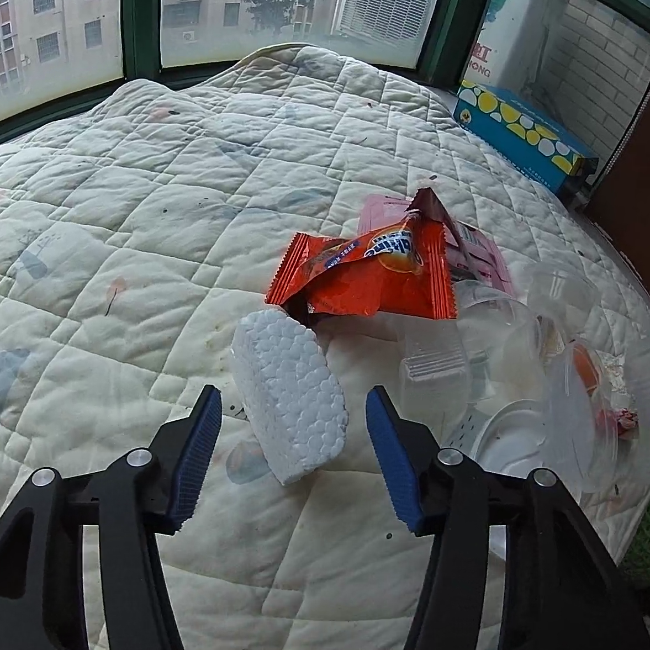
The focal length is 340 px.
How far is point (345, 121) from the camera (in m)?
0.368
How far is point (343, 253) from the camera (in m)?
0.163
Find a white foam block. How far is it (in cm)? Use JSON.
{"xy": [293, 399], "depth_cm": 10.5}
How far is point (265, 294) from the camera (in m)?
0.204
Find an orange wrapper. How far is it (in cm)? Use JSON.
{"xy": [395, 269], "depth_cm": 14.0}
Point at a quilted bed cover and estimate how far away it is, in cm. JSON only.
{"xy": [75, 279], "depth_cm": 19.1}
